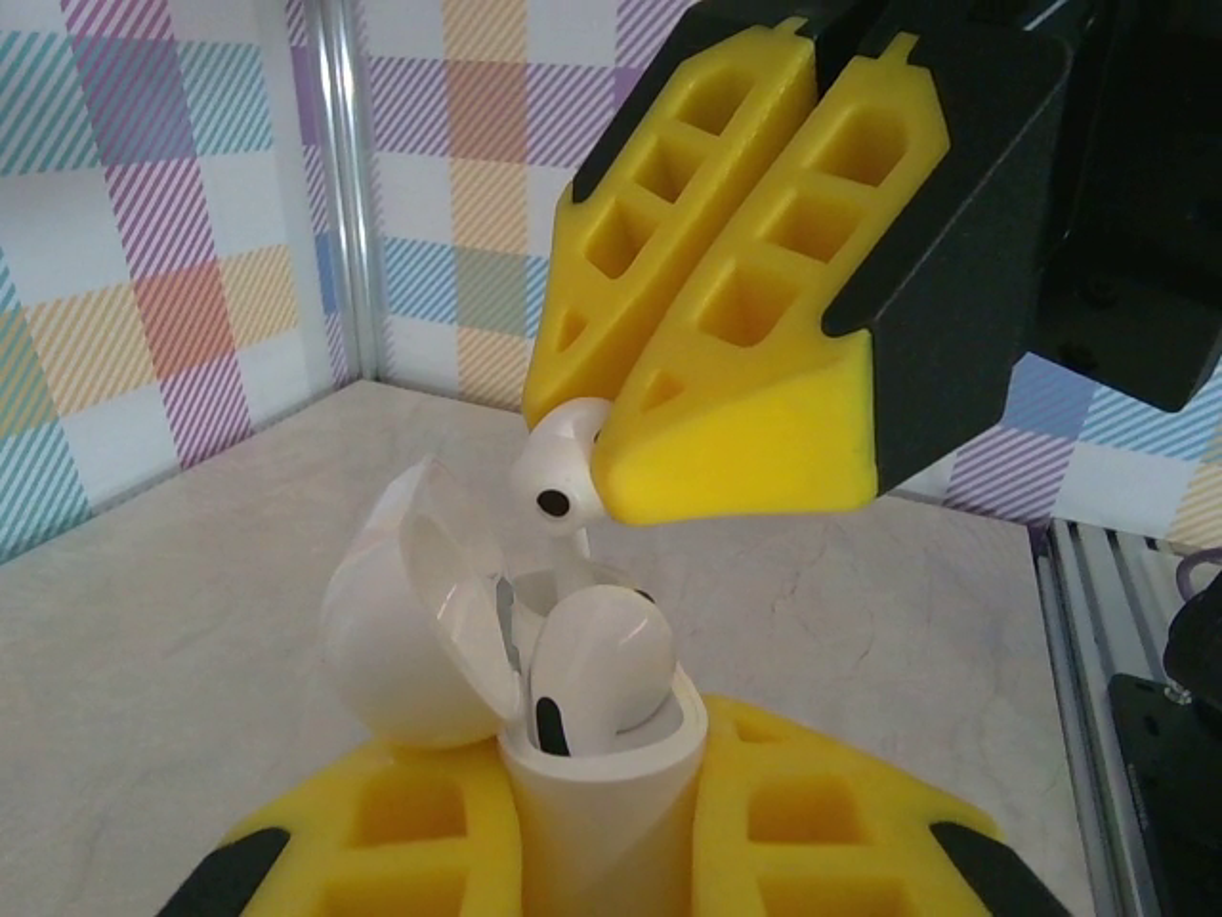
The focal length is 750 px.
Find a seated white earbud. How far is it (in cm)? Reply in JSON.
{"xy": [604, 650], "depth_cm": 7.2}
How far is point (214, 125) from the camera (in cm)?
65.2
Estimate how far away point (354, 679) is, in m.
0.063
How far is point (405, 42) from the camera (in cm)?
72.2
